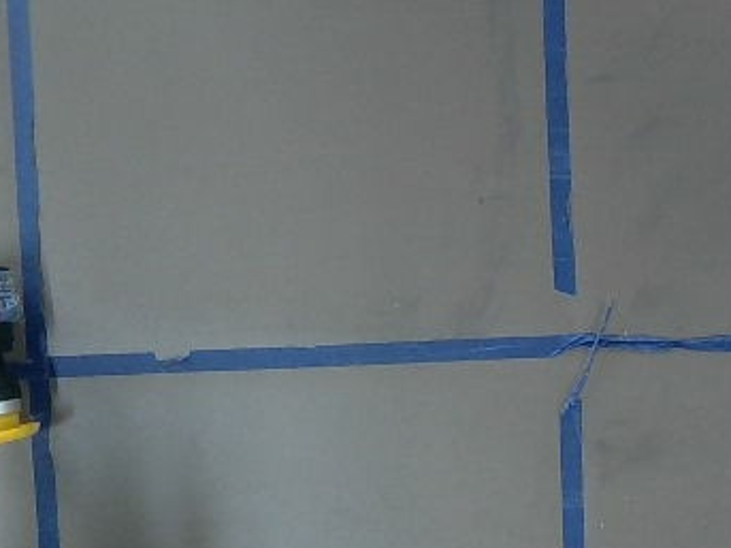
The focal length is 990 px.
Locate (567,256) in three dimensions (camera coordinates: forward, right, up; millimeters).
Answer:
(441, 91, 8)

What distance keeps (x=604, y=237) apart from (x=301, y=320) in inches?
5.60

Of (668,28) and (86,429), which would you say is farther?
(86,429)

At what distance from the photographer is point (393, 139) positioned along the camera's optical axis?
1.483ft

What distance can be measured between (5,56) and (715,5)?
31.9 centimetres

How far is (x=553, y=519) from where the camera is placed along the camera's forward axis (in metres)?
0.440

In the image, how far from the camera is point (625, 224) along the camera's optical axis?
43.7 cm

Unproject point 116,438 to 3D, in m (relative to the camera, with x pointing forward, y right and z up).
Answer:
(0.468, -0.114, -0.076)

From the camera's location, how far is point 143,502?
46.6 cm

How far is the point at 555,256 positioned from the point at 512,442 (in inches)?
3.41

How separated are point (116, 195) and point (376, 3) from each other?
0.146 meters

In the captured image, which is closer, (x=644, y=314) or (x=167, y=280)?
(x=644, y=314)

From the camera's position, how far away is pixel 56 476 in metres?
0.472

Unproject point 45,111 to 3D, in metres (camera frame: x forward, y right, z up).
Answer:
(0.474, -0.143, 0.072)

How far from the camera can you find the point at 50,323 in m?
0.473

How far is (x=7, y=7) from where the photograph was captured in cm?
47.7

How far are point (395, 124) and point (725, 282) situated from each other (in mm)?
165

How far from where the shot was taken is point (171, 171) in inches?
18.35

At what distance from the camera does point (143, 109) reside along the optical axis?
46.8cm

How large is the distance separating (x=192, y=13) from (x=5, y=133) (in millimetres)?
101
